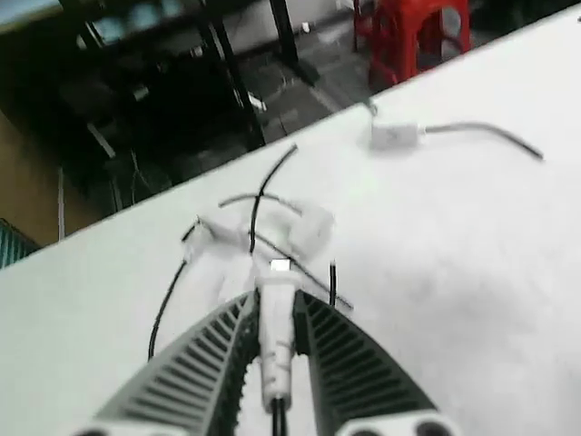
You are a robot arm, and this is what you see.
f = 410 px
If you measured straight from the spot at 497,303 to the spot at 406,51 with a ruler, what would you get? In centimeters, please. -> 140.6
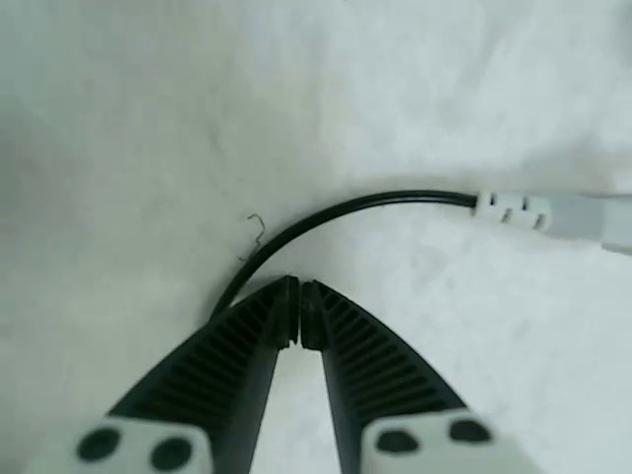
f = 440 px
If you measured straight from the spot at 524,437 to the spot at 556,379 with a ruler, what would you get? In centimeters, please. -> 2.3
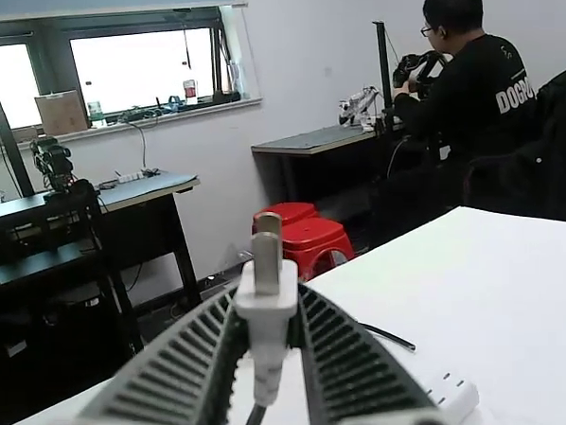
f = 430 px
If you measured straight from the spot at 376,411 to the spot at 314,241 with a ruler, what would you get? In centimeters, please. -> 158.4
